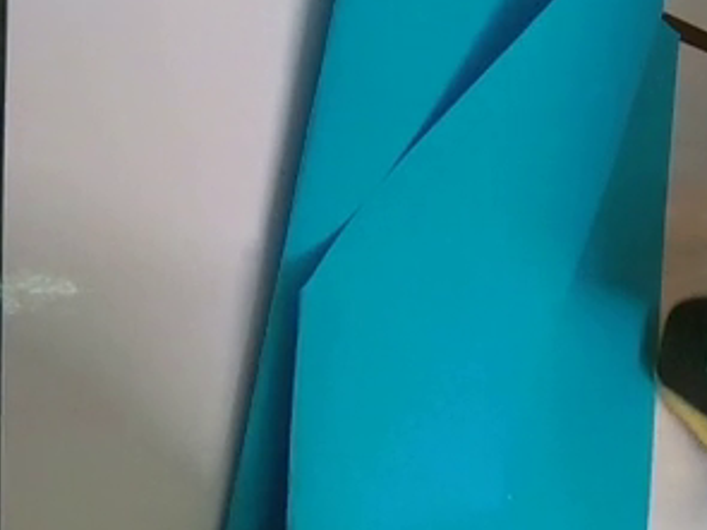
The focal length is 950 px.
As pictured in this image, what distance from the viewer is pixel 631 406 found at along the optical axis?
0.518ft

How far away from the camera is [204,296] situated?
9.2 centimetres

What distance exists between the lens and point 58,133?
0.079 metres

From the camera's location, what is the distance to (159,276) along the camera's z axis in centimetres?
8.8

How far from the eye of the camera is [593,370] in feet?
0.485

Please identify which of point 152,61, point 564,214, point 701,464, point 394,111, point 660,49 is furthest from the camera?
point 701,464

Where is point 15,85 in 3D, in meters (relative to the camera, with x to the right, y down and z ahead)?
(-0.028, -0.015, 0.076)

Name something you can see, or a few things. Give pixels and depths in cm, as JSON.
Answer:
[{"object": "paper", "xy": [494, 336], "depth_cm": 12.5}]

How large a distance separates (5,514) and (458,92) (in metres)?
0.073

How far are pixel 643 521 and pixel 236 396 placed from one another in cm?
9.4

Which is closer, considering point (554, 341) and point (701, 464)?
point (554, 341)

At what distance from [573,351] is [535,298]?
0.60 inches

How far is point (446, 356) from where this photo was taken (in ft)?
0.386

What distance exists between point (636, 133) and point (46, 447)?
111mm

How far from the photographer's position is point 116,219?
8.4 centimetres

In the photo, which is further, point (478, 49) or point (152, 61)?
point (478, 49)

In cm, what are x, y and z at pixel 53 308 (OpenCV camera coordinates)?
(-2.6, 0.4, 7.9)

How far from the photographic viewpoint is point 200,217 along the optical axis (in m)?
0.091
